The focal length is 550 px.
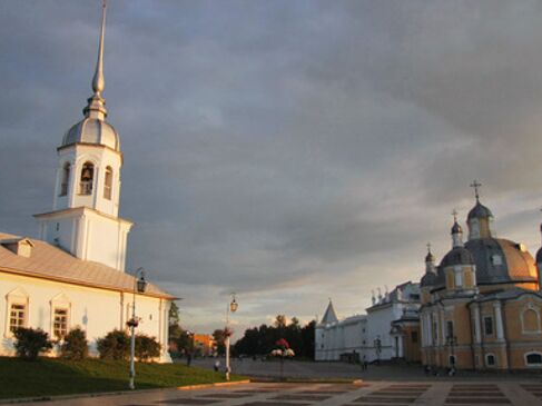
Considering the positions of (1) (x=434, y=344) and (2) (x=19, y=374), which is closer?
(2) (x=19, y=374)

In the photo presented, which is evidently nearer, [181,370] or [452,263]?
[181,370]

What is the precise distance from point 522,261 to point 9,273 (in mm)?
54270

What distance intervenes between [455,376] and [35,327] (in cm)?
3485

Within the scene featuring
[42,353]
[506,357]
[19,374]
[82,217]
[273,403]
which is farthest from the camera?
[506,357]

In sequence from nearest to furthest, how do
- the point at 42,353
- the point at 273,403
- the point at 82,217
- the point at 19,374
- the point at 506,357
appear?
the point at 273,403, the point at 19,374, the point at 42,353, the point at 82,217, the point at 506,357

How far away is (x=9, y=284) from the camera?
28988 mm

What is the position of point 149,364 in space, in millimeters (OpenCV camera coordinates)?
(-7757, 10310, 34604)

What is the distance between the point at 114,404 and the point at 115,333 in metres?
16.9

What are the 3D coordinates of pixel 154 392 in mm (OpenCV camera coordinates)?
(-5103, 8255, 23643)

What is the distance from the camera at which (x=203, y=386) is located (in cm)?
2802

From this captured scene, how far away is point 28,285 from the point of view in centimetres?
2998

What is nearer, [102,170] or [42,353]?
[42,353]

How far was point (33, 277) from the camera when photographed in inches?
1188

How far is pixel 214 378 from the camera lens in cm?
3266

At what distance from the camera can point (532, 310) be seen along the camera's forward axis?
179ft

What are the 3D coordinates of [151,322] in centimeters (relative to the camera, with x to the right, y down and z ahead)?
(-853, 852, 3878)

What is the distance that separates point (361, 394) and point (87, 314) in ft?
58.2

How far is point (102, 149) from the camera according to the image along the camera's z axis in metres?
39.7

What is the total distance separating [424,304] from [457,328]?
11.3 m

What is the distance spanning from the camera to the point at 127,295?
36.4 meters

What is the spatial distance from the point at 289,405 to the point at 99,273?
21275 millimetres

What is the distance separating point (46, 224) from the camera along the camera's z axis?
39269 millimetres
